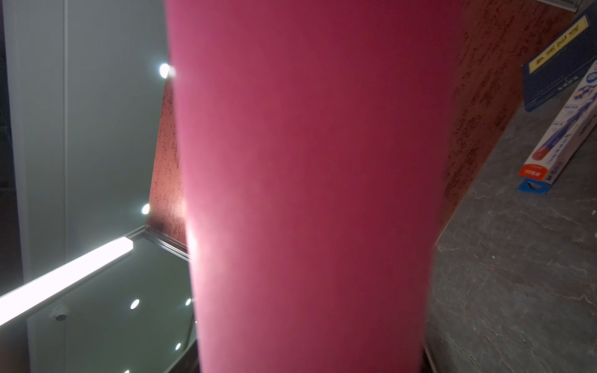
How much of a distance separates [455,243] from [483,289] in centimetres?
12.2

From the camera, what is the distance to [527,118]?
417 mm

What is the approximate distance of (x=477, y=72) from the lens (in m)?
0.51

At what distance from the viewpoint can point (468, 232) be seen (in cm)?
45.4

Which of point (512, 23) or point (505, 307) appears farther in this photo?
point (512, 23)

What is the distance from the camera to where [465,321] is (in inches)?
15.01

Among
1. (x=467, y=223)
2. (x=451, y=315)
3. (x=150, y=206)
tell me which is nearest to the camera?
(x=451, y=315)

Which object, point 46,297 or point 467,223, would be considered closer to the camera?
point 467,223

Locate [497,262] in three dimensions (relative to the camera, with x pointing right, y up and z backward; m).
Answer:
(0.355, -0.130, -0.365)

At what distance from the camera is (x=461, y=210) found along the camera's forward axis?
1.633 ft

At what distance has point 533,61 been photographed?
439 mm

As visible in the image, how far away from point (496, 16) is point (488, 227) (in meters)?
0.45

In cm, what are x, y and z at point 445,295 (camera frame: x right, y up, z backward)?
(32.5, -22.6, -44.9)

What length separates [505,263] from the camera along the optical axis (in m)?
0.35

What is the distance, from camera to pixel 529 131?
0.40m

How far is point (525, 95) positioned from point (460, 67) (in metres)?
0.15

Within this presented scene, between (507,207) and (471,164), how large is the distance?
0.21m

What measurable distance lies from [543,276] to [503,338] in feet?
0.34

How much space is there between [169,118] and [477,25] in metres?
0.90

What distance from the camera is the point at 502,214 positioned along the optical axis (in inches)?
15.32

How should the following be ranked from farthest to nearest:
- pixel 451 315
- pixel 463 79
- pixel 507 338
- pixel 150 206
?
pixel 150 206
pixel 463 79
pixel 451 315
pixel 507 338

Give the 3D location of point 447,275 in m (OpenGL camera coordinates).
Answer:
(0.339, -0.192, -0.463)

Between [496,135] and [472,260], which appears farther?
[496,135]
